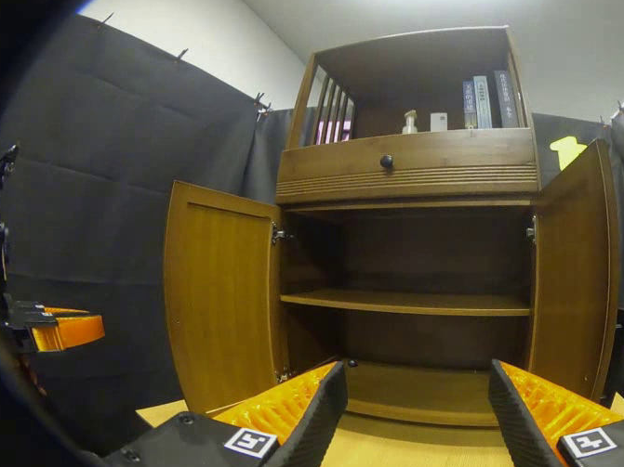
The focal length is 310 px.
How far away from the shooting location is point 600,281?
0.161 metres

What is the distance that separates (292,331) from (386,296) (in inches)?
9.97

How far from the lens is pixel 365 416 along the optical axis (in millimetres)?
608

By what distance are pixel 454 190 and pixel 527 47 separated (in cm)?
165.6

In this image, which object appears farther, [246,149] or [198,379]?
[246,149]

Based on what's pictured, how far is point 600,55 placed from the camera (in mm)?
844

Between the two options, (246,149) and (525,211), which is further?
(246,149)

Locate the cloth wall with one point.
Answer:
(101, 206)

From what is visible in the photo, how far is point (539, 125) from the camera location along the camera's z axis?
106.6 cm

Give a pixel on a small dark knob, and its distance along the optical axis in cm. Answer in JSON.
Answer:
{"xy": [385, 162], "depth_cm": 53.5}

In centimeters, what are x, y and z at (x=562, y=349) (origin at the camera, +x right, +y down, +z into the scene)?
(27.9, 16.2, 23.4)

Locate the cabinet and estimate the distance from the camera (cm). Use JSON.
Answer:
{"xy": [418, 271], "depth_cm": 78.0}

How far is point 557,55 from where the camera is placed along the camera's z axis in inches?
40.16

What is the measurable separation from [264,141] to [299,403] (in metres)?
1.467

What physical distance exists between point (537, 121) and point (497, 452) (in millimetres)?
1568

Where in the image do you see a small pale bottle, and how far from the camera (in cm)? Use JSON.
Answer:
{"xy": [409, 121], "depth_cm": 77.4}

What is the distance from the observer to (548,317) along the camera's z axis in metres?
0.303

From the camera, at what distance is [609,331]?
0.136 metres

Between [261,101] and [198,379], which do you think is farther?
[261,101]

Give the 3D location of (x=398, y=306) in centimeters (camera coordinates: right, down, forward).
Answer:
(15.2, 15.3, 51.3)

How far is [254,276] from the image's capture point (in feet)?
2.034
